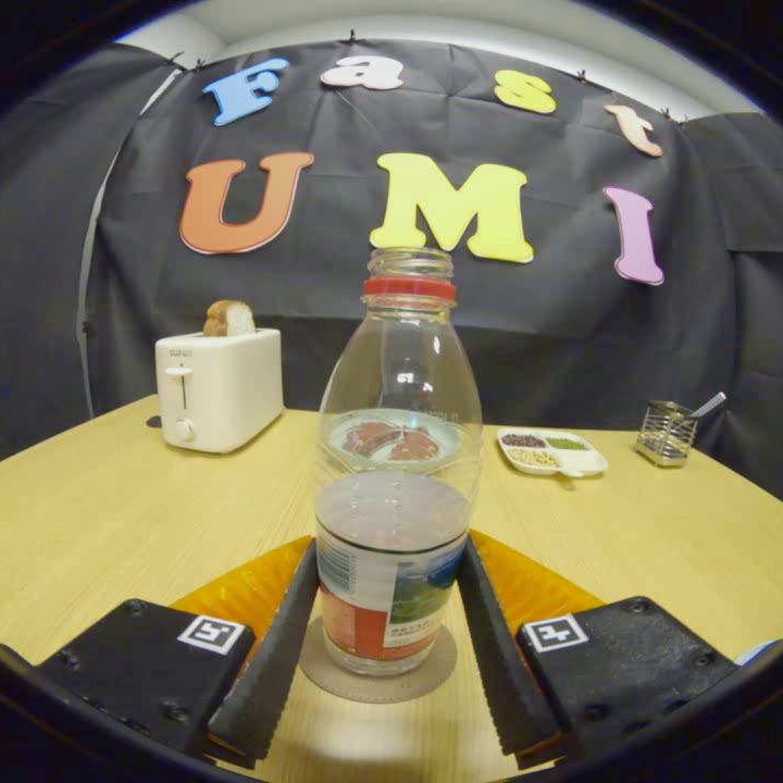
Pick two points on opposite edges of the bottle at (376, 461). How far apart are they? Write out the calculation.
Actual size: about 5.2 cm
Opposite edges: (314, 461), (481, 461)
Size in the image = 481 - 314 = 167 px
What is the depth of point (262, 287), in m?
0.649
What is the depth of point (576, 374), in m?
0.717
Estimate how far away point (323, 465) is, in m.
0.109
